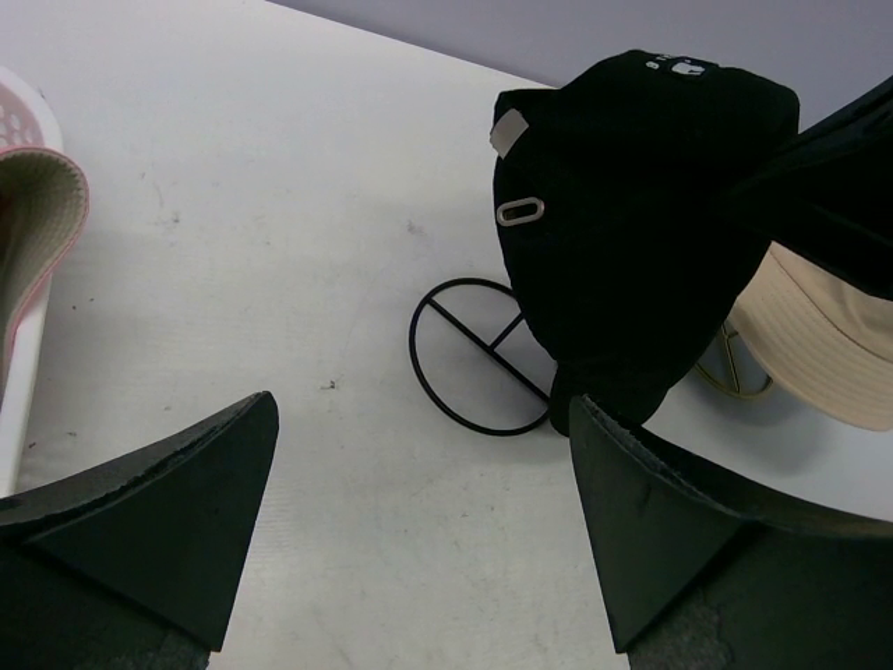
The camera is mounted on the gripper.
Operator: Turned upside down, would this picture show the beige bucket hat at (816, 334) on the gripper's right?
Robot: no
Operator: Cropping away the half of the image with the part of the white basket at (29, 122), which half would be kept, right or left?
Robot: right
